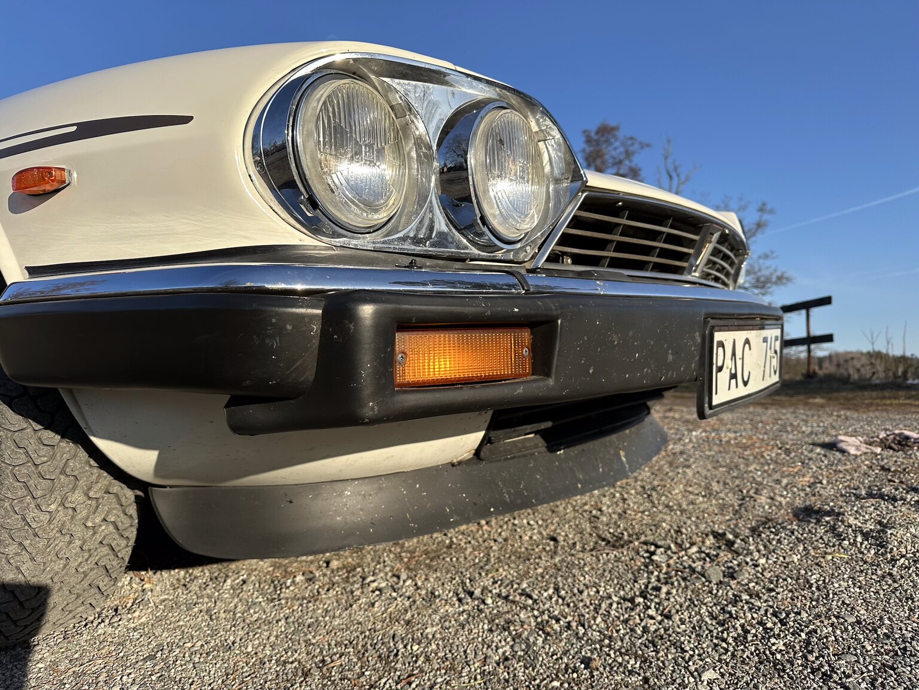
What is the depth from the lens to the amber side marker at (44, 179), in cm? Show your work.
Edge pixels: (11, 180), (71, 180)
Real size parallel to the image plane ~ 6.8 cm
Size in pixels = 71 - 11 = 60 px
Focal length ~ 640 px
Distance = focal length * real size / size in pixels = 640 * 6.8 / 60 = 72.5 cm
